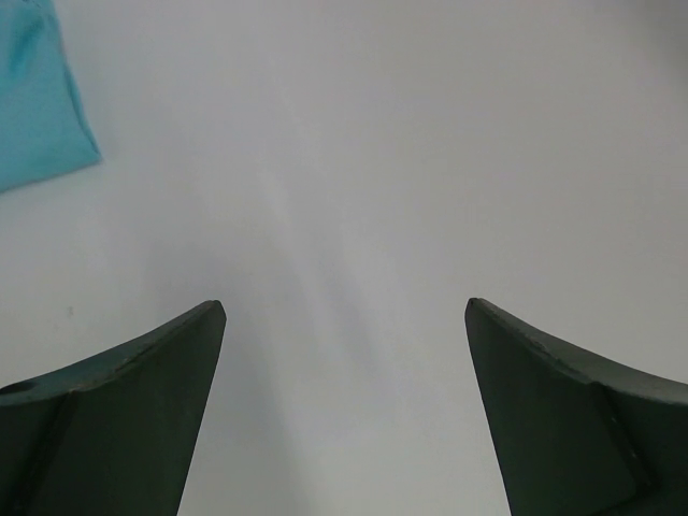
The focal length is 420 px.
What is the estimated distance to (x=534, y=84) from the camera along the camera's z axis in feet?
1.257

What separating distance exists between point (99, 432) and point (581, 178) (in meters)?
0.395

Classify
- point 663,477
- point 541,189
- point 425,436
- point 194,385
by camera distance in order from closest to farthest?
point 663,477, point 194,385, point 425,436, point 541,189

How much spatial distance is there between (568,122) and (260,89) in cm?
27.7

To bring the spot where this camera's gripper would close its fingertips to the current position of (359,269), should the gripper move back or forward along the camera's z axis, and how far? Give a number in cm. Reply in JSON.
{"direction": "forward", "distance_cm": 18.8}

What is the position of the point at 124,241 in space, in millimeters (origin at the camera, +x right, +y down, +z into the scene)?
(-179, -16, 334)

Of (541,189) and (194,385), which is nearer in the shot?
(194,385)

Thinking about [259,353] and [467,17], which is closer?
[259,353]

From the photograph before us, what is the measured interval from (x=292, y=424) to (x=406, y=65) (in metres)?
0.322

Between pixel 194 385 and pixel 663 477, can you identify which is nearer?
pixel 663 477

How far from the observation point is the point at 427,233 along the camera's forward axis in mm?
347

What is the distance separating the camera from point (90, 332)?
31.7 centimetres

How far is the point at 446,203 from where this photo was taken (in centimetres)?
35.3

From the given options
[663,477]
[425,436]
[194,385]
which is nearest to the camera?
[663,477]

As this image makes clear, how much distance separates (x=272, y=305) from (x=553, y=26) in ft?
1.218

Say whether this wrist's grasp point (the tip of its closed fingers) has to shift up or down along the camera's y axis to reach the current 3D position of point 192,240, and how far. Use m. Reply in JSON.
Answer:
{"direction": "up", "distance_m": 0.035}

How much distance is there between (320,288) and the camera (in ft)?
1.092

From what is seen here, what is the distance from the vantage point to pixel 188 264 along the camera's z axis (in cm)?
33.2

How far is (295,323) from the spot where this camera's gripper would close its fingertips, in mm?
183

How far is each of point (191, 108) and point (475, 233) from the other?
265 mm

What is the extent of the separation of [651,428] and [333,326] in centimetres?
27.3

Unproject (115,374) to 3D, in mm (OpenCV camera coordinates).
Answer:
(-46, 23, 83)

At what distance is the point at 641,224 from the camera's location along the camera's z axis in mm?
358

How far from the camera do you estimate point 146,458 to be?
0.094 metres

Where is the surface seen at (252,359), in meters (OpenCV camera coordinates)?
(-0.073, 0.075, 0.319)

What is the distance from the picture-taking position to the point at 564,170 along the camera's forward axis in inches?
14.40

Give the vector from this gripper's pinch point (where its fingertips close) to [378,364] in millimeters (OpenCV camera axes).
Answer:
(26, 62, 173)
